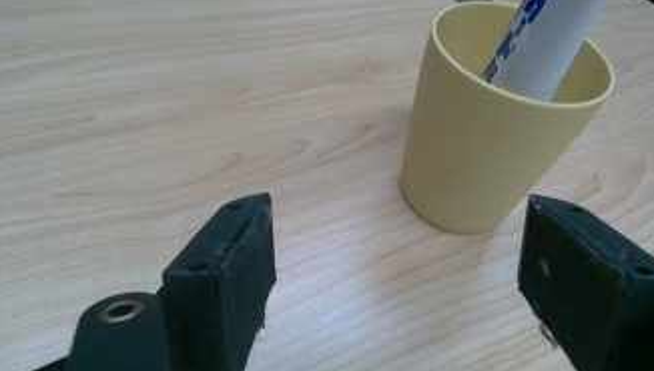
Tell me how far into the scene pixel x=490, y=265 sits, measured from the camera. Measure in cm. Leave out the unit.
23.6
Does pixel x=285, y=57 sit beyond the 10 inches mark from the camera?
yes
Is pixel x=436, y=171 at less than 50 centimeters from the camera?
yes
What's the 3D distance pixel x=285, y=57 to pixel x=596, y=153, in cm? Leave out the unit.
24.7
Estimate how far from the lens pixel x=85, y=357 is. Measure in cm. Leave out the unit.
5.8
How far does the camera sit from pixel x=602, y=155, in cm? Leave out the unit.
31.1
